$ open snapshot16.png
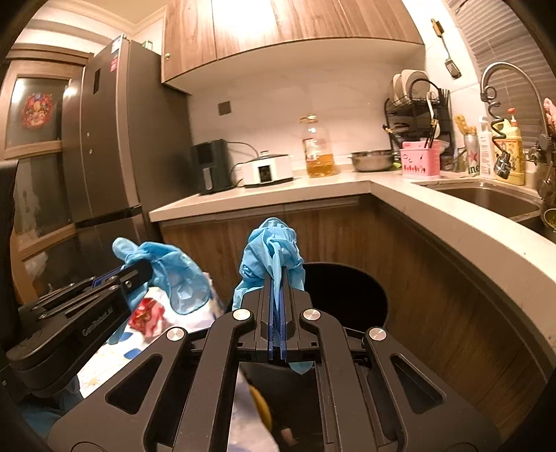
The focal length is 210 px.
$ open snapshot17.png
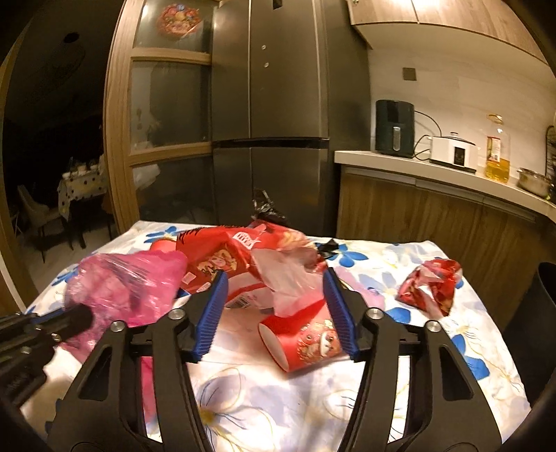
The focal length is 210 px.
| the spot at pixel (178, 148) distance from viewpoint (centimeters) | 104.8 |
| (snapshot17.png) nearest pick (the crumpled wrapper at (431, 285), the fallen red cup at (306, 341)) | fallen red cup |
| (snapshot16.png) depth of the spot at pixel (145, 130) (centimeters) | 85.9 |
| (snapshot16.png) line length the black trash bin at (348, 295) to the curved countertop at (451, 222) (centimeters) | 21.5 |
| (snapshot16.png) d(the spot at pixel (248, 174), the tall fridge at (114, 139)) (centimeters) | 69.8 |
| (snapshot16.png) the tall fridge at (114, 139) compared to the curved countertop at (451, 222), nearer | curved countertop |
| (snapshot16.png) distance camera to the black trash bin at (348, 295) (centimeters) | 34.2 |
